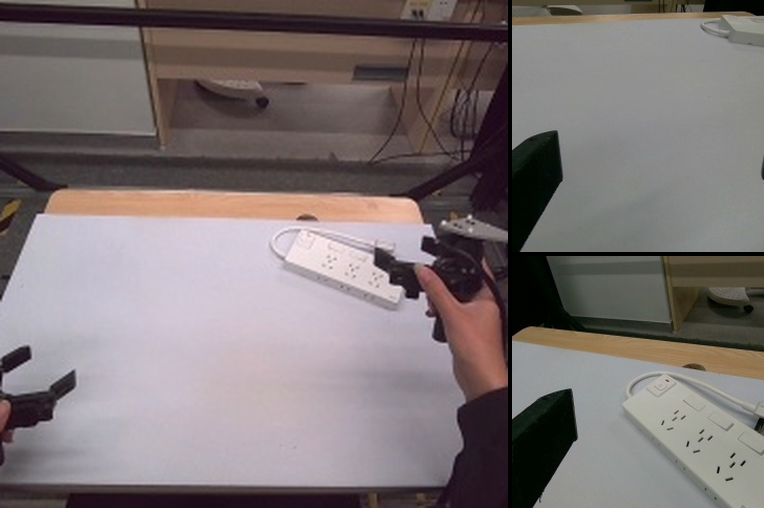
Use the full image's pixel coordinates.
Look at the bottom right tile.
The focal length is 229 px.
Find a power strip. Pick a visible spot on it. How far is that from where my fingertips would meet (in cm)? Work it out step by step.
Where the fingertips would meet: pixel (676, 395), depth ≈ 11.2 cm
Power strip: pixel (709, 440), depth ≈ 26.0 cm
Ahead = object depth - fingertip depth = 26.0 - 11.2 = 14.8 cm
Right of the fingertips ≈ 5.0 cm
Down from the fingertips ≈ 6.0 cm
Distance = √(ahead² + right² + down²) = √(14.8² + 5.0² + 6.0²) = 16.7 cm
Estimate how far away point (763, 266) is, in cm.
120.0
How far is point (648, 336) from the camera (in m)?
1.673
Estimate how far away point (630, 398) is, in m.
0.330
